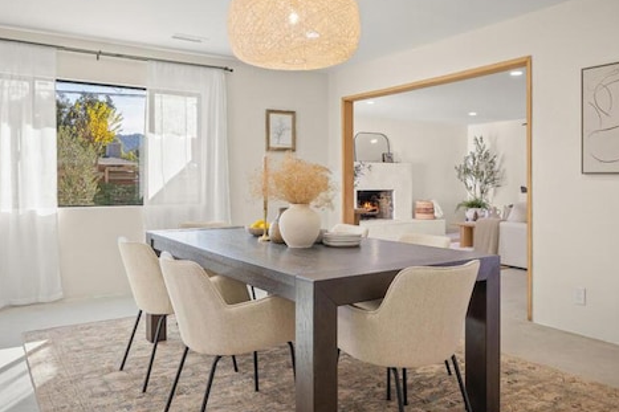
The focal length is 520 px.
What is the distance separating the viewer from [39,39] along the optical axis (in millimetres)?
4748

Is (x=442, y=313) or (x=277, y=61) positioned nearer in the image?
(x=442, y=313)

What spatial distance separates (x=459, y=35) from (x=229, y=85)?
8.25ft

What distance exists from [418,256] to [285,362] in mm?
1205

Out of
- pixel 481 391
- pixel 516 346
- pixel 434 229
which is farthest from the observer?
pixel 434 229

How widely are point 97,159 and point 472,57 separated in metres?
3.72

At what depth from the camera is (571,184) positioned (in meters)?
3.79

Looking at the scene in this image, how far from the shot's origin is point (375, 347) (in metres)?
2.04

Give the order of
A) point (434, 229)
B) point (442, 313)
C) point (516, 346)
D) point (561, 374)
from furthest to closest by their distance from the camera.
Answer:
point (434, 229)
point (516, 346)
point (561, 374)
point (442, 313)

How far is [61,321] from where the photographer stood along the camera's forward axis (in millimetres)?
4248

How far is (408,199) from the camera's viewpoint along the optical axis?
35.2 feet

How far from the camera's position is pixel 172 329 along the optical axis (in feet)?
13.1

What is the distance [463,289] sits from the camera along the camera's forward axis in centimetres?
204

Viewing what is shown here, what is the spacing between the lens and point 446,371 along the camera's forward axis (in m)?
3.05

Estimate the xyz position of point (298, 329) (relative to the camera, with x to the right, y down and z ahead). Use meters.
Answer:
(-0.04, 0.46, 1.96)

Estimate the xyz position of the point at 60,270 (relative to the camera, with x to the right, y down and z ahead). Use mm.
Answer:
(-2294, 592, 4912)

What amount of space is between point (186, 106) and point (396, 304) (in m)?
4.02

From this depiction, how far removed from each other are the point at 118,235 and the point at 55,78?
5.19 feet

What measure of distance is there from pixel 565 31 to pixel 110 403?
3844 millimetres

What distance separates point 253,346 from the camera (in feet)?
7.34

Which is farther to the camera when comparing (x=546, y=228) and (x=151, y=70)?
(x=151, y=70)

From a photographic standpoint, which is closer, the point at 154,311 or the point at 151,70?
the point at 154,311

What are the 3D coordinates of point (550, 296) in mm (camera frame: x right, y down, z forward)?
(1861, 692, 3979)
